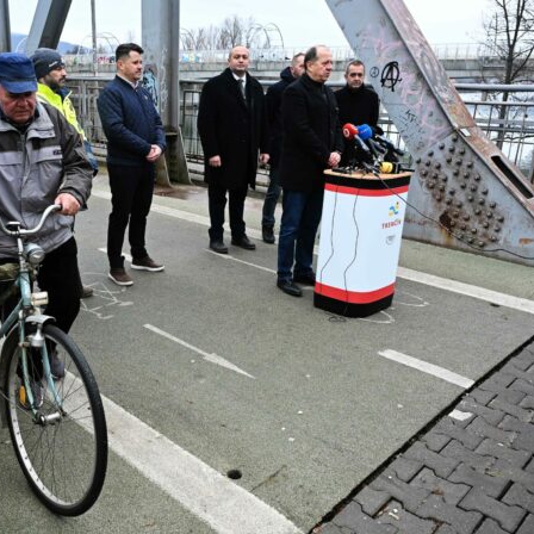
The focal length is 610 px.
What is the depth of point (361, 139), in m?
4.766
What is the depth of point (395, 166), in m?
4.672
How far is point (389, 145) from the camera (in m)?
4.918
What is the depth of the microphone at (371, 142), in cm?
477.5
